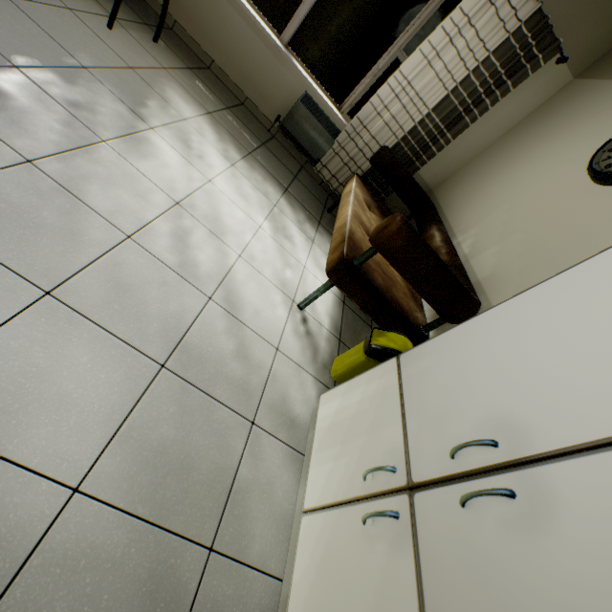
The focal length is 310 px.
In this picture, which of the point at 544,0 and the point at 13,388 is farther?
the point at 544,0

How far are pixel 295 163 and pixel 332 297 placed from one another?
85.2 inches

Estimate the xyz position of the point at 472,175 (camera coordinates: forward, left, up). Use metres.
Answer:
(3.40, -1.86, 1.45)

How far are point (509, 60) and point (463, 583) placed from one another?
4.16m

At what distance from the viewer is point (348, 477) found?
1217mm

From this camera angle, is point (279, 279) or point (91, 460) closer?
point (91, 460)

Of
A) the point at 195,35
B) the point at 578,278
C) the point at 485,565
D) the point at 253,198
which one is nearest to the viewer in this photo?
the point at 485,565

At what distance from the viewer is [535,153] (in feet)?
9.07

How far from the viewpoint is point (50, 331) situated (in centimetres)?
110

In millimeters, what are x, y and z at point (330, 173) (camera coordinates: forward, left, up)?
(3889, -310, 1683)

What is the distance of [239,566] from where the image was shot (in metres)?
1.12

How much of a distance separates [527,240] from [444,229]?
0.82 meters

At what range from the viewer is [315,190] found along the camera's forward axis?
153 inches

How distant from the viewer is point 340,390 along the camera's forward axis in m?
1.63

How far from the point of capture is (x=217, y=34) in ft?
11.1

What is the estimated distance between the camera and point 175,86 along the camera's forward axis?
2.76 m

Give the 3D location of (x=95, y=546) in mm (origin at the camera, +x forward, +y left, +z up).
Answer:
(896, 618, -705)

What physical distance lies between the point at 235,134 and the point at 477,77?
8.32 ft

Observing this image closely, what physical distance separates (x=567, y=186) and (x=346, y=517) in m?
2.62

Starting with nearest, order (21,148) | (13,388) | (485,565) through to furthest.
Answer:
(485,565) < (13,388) < (21,148)

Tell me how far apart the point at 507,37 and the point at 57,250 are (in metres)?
4.08

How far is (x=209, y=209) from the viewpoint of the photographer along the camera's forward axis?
2143mm

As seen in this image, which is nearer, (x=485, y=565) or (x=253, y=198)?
(x=485, y=565)
